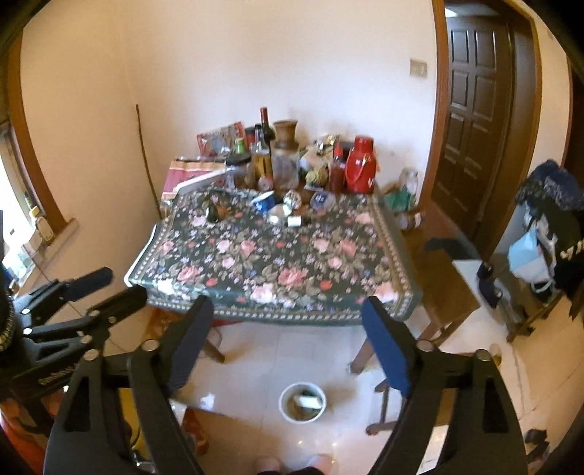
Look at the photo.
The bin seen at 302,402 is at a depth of 0.774 m.
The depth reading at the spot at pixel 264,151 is 0.809 m.
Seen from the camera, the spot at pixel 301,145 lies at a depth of 0.994 m.
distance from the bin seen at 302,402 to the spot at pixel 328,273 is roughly 0.671 m
